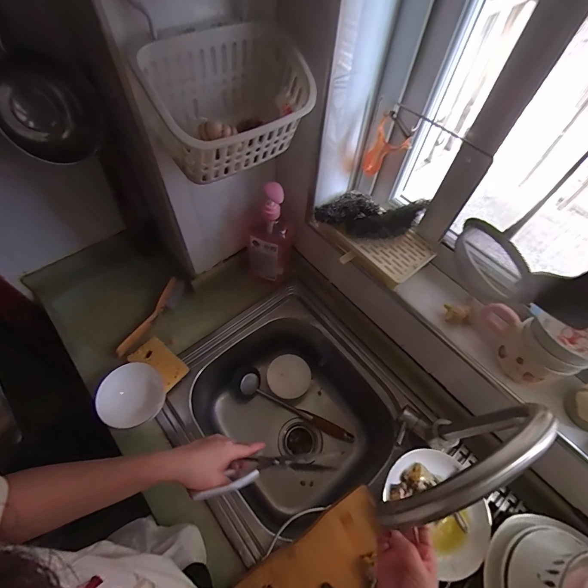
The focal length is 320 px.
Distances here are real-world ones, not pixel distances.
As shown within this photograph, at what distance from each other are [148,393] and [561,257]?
73.5 centimetres

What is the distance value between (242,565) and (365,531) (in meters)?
0.204

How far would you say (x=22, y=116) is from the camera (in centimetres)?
54.0

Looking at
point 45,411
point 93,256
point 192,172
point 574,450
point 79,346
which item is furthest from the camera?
point 93,256

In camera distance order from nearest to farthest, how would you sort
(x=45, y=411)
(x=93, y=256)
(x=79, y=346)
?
(x=45, y=411)
(x=79, y=346)
(x=93, y=256)

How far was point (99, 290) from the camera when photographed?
0.794m

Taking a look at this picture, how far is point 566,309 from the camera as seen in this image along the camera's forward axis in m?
0.386

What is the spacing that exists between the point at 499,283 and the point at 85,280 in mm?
897

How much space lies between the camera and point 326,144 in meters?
0.554

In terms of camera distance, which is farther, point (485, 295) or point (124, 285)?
point (124, 285)

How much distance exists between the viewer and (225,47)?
17.01 inches

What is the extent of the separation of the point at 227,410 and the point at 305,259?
0.441 meters

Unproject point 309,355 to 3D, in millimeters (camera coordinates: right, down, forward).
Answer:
(43, 168, 868)

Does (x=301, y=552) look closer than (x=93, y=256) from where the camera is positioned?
Yes

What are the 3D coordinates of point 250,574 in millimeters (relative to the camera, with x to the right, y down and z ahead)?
(-67, 427, 483)

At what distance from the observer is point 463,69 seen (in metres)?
0.777

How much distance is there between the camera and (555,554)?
1.536ft

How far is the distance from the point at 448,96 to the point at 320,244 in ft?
1.772

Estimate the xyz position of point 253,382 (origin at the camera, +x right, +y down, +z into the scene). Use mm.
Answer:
(-107, 233, 832)

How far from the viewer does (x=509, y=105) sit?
40.2 cm

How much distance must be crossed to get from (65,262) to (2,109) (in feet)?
1.136

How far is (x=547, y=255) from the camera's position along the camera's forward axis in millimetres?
460
